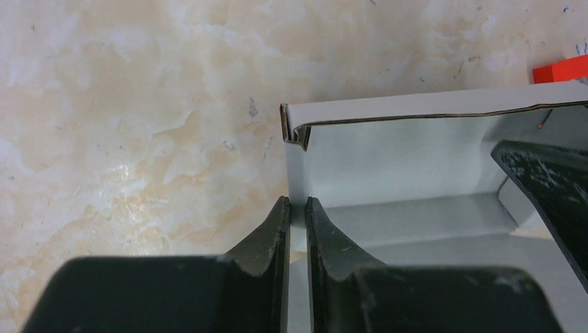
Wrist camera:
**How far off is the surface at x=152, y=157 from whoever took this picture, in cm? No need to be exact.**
17

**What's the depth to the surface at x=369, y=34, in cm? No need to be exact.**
17

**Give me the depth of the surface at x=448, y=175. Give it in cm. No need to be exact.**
16

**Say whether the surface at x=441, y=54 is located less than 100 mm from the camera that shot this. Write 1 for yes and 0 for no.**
0

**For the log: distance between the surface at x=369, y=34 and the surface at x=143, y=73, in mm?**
129

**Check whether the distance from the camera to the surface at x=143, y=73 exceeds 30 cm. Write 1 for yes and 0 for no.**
0

